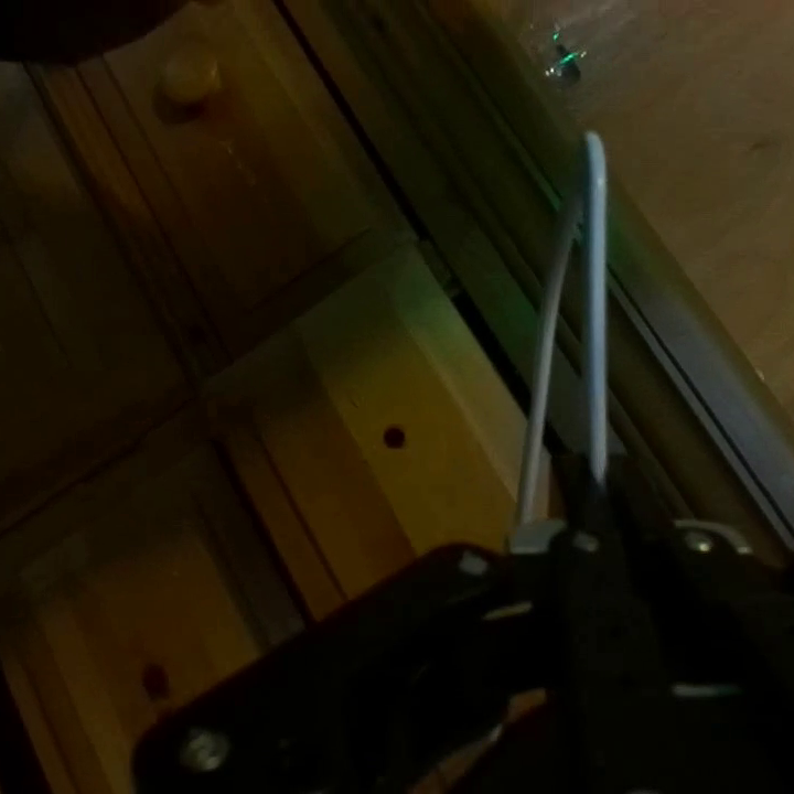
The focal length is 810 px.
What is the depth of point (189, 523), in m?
0.533
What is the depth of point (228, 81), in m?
0.576
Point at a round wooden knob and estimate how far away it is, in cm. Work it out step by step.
Location: (189, 70)
Edge pixels: (162, 92), (215, 60)
Size in the image = √((215 - 162)² + (92 - 60)²) = 62 px
Physical size ≈ 4.4 cm
Distance from the camera = focal length · physical size / size in the image = 810 · 4.4 / 62 = 57.5 cm
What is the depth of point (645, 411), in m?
0.447
